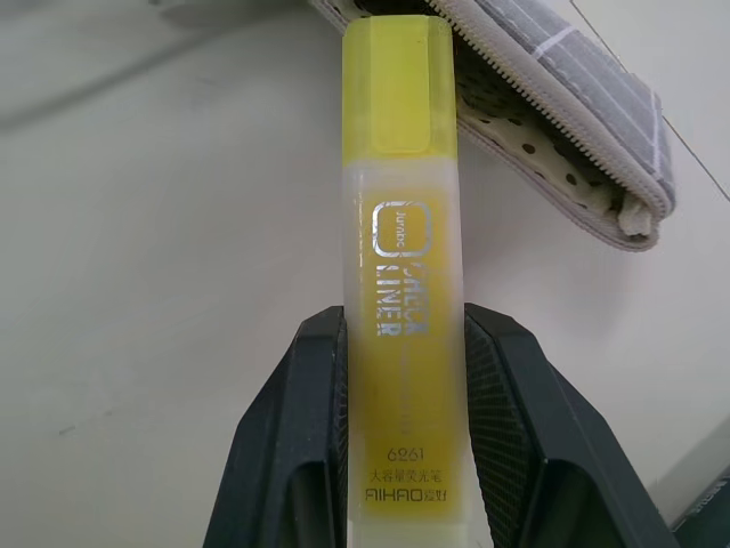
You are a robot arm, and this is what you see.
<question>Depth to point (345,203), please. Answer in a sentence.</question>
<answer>The distance from the camera to point (345,203) is 0.093m.</answer>
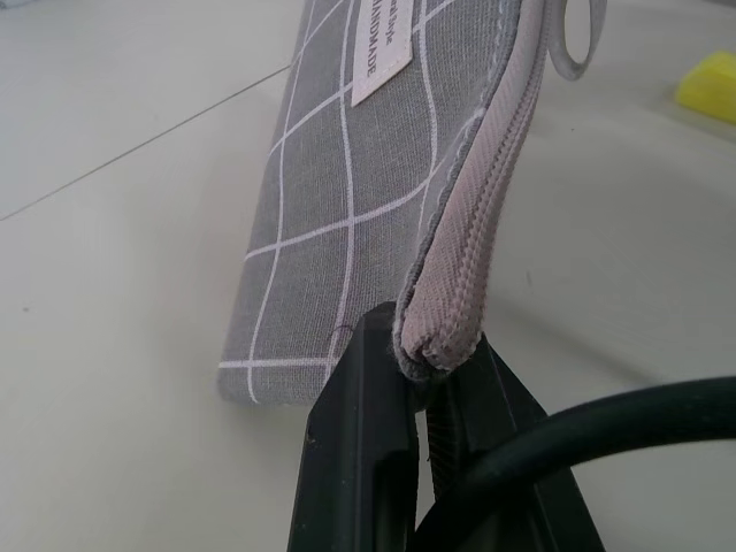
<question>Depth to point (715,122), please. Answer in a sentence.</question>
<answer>The distance from the camera to point (715,122) is 0.205m.</answer>
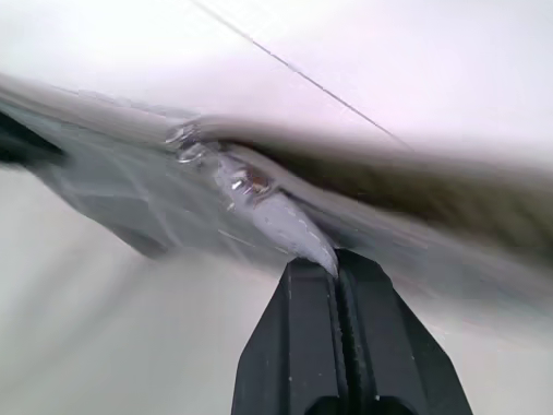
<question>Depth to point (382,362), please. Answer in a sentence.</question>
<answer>The distance from the camera to point (382,362) is 0.061m.</answer>
